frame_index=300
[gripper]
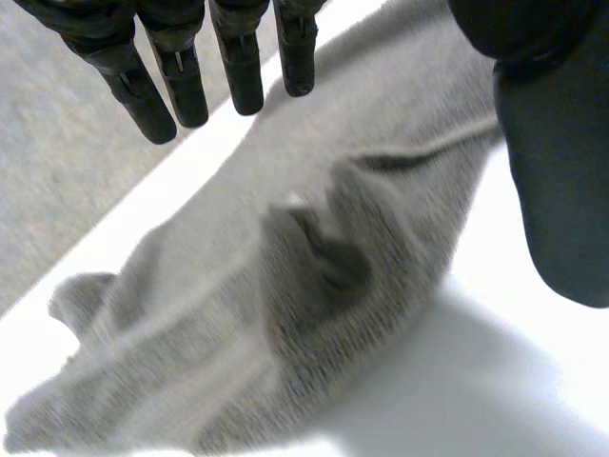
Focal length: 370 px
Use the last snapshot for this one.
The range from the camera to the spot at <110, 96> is 639 millimeters.
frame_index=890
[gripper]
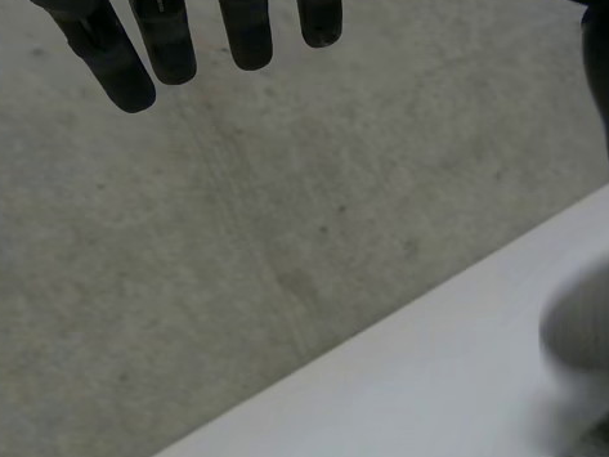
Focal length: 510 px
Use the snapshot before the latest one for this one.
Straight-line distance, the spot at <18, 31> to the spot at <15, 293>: 413 millimeters.
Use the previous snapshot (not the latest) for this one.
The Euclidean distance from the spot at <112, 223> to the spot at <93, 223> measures 78 millimeters.
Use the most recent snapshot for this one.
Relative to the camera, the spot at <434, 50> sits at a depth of 778 millimeters.
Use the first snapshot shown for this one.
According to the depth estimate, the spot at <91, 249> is 585 millimeters from the camera.
